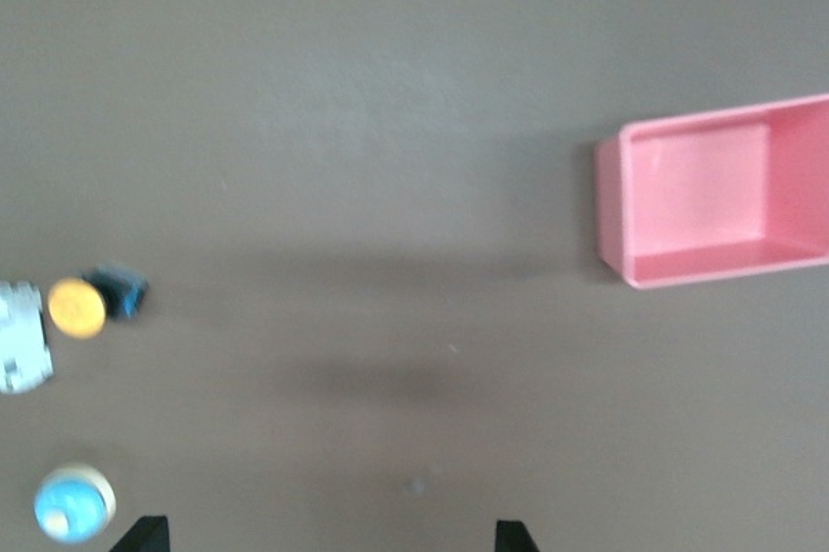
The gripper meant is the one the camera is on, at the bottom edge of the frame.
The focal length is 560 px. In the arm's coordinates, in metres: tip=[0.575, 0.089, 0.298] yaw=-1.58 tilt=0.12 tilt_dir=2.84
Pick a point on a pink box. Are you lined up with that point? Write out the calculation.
Pink box: at (712, 195)
Going straight down, the gripper lands at: (369, 320)
Gap right in the picture ≈ 0.269 m
Gap up in the picture ≈ 0.099 m
Picture right, in the arm's axes = (cos(yaw), sin(yaw)) = (cos(-1.58), sin(-1.58)) = (-0.009, -1.000)
Picture up, in the arm's axes = (-sin(yaw), cos(yaw)) = (1.000, -0.009)
Move = gap right · picture right + gap up · picture up = 0.269 · (-0.009, -1.000) + 0.099 · (1.000, -0.009) = (0.097, -0.270) m
Goal = tip + move = (0.575, 0.089) + (0.097, -0.270) = (0.672, -0.181) m
Distance to move = √(0.097² + (-0.270)²) = 0.287 m
Lined up (within 0.02 m)? 0.287 ≥ 0.02, so no
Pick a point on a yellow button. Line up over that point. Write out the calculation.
Yellow button: at (76, 305)
Going straight down, the gripper lands at: (369, 320)
Gap right in the picture ≈ -0.202 m
Gap up in the picture ≈ 0.028 m
Picture right, in the arm's axes = (cos(yaw), sin(yaw)) = (cos(-1.58), sin(-1.58)) = (-0.009, -1.000)
Picture up, in the arm's axes = (-sin(yaw), cos(yaw)) = (1.000, -0.009)
Move = gap right · picture right + gap up · picture up = -0.202 · (-0.009, -1.000) + 0.028 · (1.000, -0.009) = (0.030, 0.202) m
Goal = tip + move = (0.575, 0.089) + (0.030, 0.202) = (0.605, 0.291) m
Distance to move = √(0.030² + 0.202²) = 0.204 m
Already lined up (within 0.02 m)? 0.204 ≥ 0.02, so no
